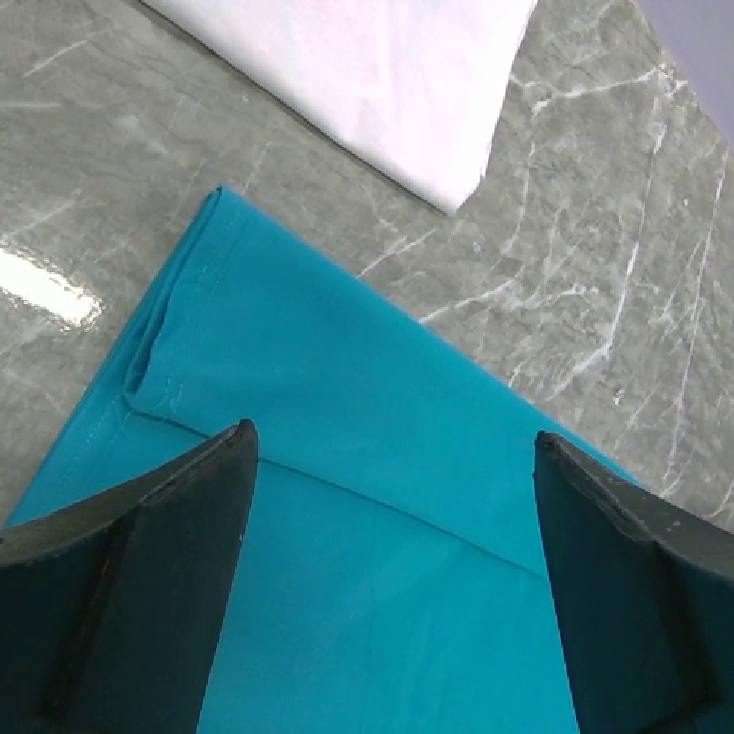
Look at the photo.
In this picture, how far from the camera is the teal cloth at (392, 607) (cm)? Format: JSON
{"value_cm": 34.4}
